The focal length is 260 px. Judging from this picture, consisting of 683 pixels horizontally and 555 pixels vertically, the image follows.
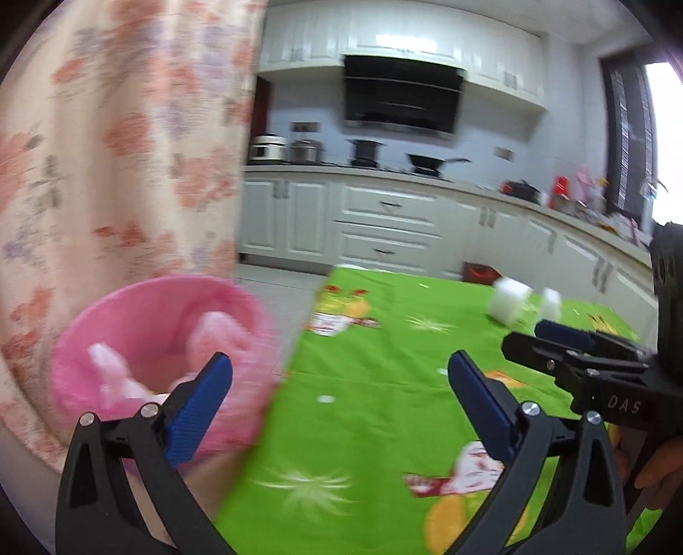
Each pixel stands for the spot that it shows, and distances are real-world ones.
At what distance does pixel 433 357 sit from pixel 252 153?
2.03 m

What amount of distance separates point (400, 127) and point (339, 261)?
47.98 inches

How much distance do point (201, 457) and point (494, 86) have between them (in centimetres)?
231.4

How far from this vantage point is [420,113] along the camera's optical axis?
1675mm

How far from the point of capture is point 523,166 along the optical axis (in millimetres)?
1758

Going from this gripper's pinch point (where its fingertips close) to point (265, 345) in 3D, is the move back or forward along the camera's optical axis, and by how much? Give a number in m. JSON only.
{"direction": "forward", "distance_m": 0.074}

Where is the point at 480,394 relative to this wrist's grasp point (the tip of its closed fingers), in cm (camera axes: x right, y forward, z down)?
(5.1, -5.1, 0.6)

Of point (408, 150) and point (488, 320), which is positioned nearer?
point (488, 320)

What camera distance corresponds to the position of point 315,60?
1.47 metres

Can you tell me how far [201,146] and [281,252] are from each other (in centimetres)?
152.3

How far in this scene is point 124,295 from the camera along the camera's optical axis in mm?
253

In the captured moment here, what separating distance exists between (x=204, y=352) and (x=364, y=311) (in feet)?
0.82

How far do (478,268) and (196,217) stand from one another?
5.561 feet

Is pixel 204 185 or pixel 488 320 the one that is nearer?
pixel 488 320

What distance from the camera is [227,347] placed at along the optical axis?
0.22m

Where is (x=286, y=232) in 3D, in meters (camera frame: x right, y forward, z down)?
(-0.388, 1.871, -0.355)

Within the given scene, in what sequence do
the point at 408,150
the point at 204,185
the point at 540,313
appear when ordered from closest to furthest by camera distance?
1. the point at 540,313
2. the point at 204,185
3. the point at 408,150

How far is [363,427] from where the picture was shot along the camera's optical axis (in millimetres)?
216

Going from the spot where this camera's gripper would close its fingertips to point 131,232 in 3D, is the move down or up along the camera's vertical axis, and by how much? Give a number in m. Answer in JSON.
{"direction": "up", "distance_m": 0.110}

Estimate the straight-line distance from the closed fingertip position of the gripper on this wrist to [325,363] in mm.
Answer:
174

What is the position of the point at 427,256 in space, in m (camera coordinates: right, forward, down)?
(0.595, 1.732, -0.167)

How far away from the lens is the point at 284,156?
1888 mm

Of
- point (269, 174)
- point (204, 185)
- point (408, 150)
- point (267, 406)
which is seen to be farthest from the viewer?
point (408, 150)

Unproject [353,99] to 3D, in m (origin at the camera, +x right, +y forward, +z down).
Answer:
(0.103, 1.696, -1.415)

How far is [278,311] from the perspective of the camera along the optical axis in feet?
4.97

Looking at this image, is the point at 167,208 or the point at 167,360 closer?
the point at 167,360

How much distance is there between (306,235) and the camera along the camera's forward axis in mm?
1853
